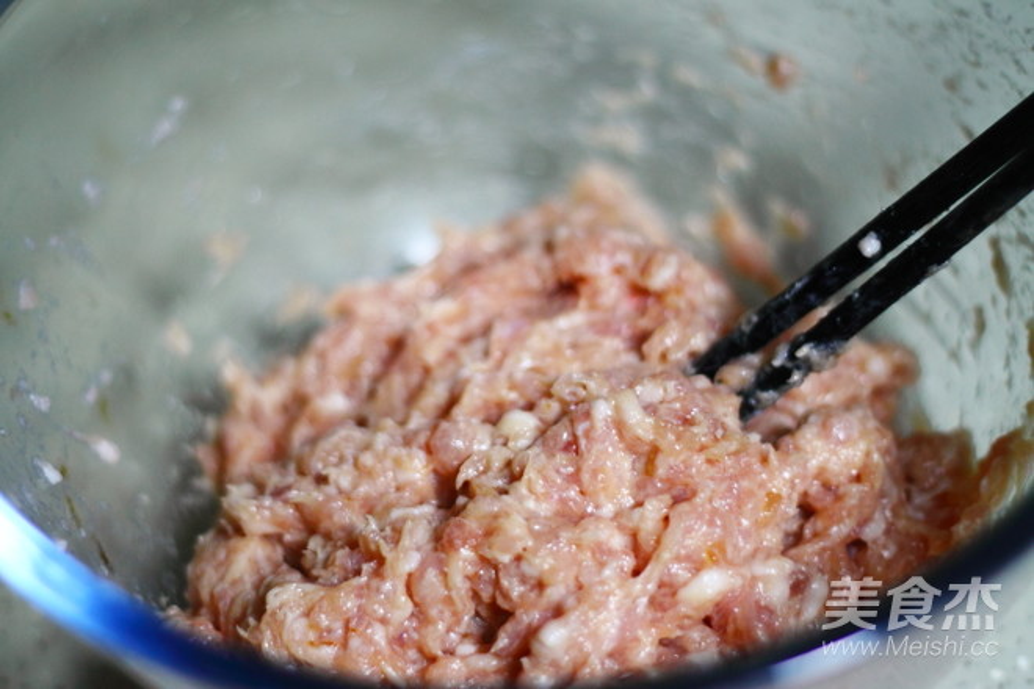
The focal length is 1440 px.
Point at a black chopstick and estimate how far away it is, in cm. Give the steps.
Pixel: (890, 285)
Opposite edges: (740, 411), (1031, 163)
Apparent span = √((1031 - 740)² + (411 - 163)²) = 382 px
Physical span ≈ 7.5 cm
Depth = focal length · physical span / apparent span = 1440 · 7.5 / 382 = 28.3 cm
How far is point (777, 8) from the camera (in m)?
0.359
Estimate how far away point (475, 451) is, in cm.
30.8
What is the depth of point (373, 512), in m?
0.309
